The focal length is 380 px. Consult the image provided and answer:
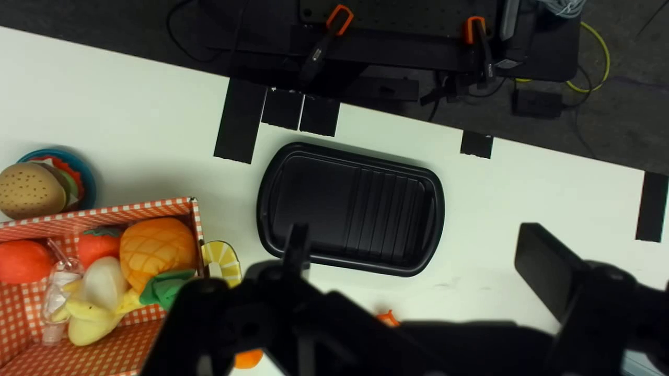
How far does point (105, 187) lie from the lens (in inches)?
19.05

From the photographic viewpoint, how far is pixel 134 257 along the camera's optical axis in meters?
0.401

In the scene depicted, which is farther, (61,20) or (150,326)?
(61,20)

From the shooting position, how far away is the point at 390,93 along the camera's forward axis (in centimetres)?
115.4

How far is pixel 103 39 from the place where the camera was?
113.8cm

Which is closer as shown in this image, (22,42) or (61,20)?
(22,42)

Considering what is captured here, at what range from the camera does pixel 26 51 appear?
1.521ft

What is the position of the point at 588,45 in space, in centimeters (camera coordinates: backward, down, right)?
(-138.9, -52.4, 90.9)

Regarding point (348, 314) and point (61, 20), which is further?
point (61, 20)

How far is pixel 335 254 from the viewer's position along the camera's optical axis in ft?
1.712

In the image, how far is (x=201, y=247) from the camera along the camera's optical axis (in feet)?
1.316

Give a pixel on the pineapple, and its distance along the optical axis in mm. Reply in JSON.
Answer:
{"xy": [157, 251], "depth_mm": 404}

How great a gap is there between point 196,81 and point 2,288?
332 millimetres

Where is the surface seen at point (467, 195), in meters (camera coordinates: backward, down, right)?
(-0.567, 0.008, 0.193)

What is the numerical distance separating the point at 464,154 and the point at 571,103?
1.083 m

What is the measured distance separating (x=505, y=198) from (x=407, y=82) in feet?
2.212

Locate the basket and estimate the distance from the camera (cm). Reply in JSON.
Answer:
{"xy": [120, 340], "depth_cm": 46.0}

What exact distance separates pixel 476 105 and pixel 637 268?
82.2cm

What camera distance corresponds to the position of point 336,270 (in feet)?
1.758

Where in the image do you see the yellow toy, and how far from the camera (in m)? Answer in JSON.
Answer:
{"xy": [94, 307], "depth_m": 0.398}
